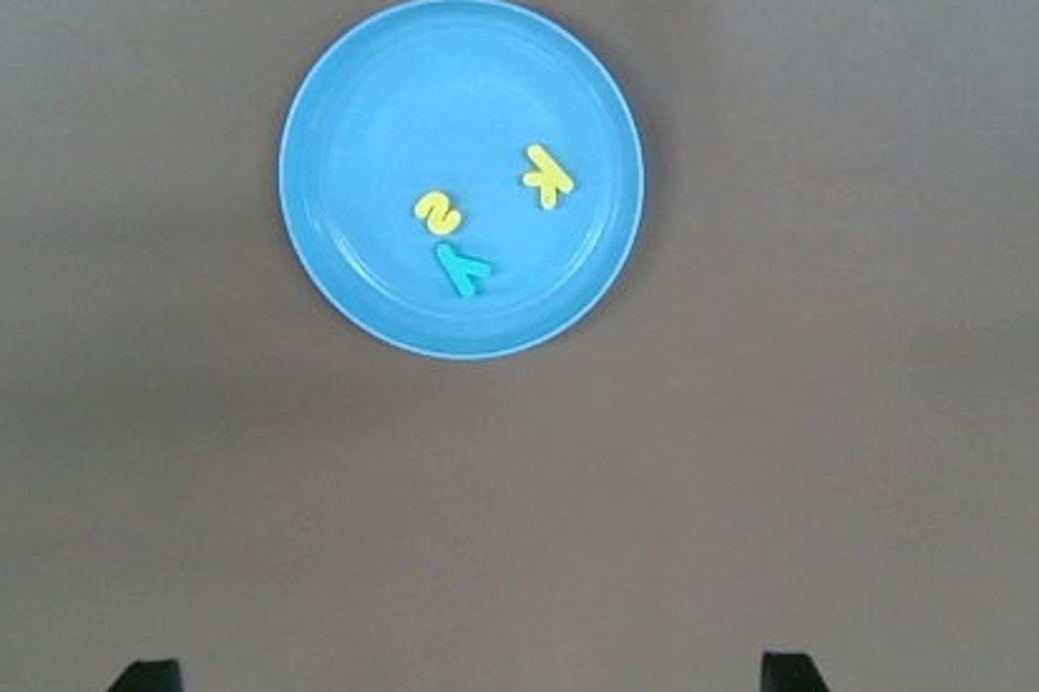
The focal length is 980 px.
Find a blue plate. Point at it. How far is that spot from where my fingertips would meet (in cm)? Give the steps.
Where the fingertips would meet: at (477, 674), depth ≈ 16.4 cm
Blue plate: at (471, 104), depth ≈ 53.6 cm
Forward = object depth − fingertip depth = 53.6 − 16.4 = 37.2 cm
Right of the fingertips ≈ -2.6 cm
Down from the fingertips ≈ -17.2 cm
Total distance = √(forward² + right² + down²) = √(37.2² + (-2.6)² + (-17.2)²) = 41.1 cm
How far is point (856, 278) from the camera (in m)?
0.570
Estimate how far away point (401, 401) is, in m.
0.588
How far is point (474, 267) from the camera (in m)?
0.557
